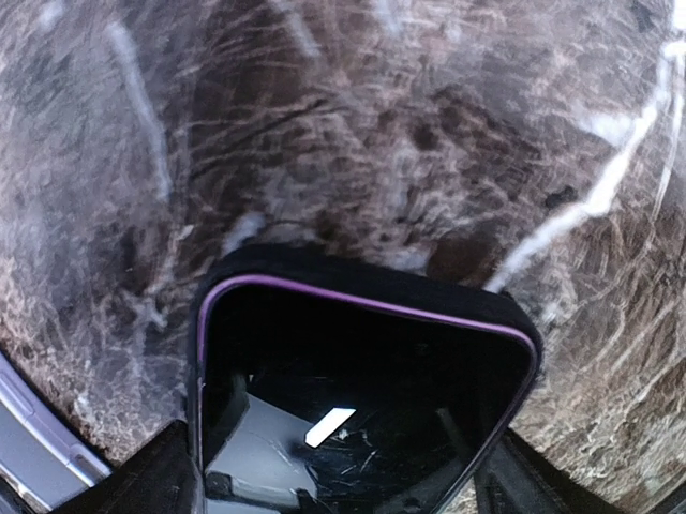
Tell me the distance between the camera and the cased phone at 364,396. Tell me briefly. I'd say 7.4 cm.
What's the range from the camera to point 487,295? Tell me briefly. Estimated at 7.5 cm.
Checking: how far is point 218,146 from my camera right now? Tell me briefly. Somewhere near 6.7 cm.
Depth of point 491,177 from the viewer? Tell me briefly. 6.7 cm or so.
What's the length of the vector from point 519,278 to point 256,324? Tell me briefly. It comes to 5.7 cm.
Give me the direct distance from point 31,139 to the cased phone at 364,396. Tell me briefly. Roughly 9.9 cm in a straight line.
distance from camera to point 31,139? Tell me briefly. Maybe 6.5 cm.
